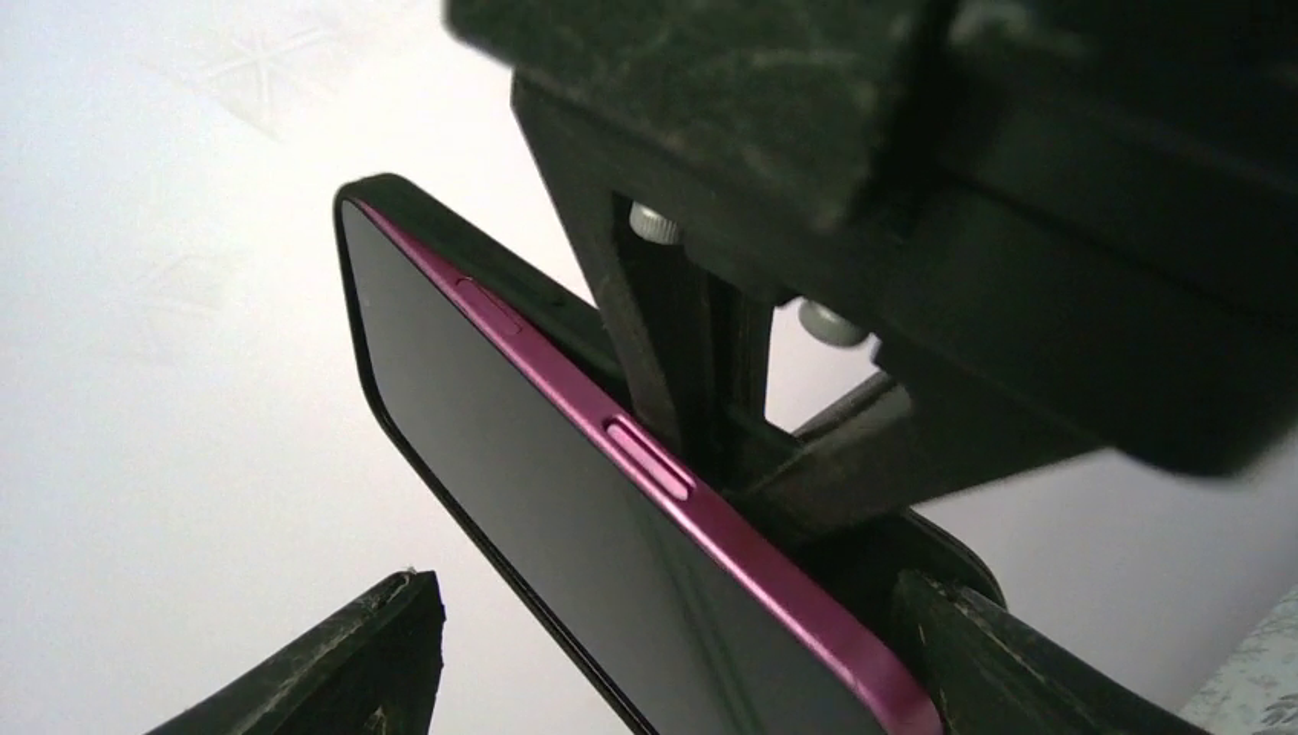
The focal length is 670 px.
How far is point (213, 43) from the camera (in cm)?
43.6
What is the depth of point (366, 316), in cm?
15.7
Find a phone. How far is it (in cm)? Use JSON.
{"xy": [718, 650], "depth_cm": 9.8}
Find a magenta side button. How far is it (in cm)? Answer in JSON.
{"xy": [646, 458], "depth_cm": 9.4}
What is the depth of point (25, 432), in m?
0.435
